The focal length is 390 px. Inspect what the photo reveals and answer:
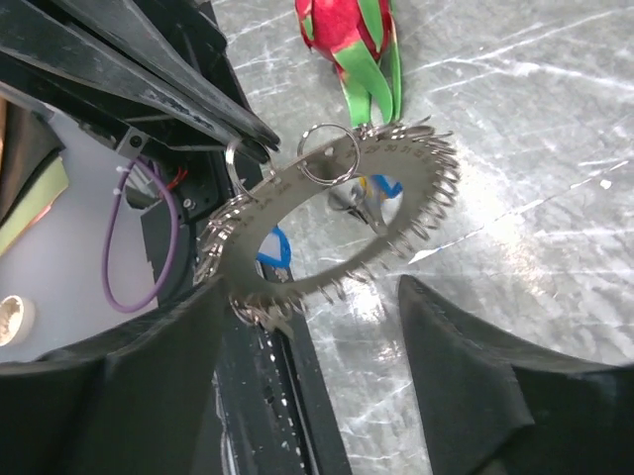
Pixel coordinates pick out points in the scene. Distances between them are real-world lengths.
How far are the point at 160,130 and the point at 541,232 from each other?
0.263 meters

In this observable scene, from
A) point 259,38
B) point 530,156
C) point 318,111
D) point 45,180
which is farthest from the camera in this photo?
point 45,180

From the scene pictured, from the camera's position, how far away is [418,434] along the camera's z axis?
0.279 meters

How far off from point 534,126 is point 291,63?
0.896 feet

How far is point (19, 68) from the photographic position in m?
0.149

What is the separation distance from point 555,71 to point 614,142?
0.257ft

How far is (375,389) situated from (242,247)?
19.4 centimetres

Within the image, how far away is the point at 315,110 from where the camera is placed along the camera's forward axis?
413 mm

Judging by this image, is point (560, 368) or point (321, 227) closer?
point (560, 368)

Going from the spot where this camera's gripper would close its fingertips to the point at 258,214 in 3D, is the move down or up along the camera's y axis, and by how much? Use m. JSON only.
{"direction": "up", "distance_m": 0.027}

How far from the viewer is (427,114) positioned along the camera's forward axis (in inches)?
14.00

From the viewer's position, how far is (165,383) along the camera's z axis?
95mm

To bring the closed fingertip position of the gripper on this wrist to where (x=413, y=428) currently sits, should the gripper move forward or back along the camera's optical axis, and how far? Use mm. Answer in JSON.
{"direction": "forward", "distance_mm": 132}

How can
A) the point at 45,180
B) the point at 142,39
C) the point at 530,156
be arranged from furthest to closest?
1. the point at 45,180
2. the point at 530,156
3. the point at 142,39

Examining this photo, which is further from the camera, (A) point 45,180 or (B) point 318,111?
(A) point 45,180

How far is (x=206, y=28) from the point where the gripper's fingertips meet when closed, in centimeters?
13.0

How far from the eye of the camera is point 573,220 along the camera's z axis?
0.280 meters

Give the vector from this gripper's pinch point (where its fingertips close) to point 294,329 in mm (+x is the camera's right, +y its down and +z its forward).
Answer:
(-21, 65, 199)

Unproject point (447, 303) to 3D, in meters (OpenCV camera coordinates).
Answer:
(0.035, 0.019, 0.111)

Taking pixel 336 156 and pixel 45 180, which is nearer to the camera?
pixel 336 156

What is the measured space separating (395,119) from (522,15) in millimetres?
144

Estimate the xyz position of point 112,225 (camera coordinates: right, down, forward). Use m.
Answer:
(-0.266, -0.013, 0.486)

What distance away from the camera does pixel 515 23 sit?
1.138 feet

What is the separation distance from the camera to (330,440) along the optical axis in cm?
30.4

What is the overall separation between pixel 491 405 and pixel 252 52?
0.507 m

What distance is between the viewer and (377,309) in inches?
12.59

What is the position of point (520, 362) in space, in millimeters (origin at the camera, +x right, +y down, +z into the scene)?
(35, 22, 68)
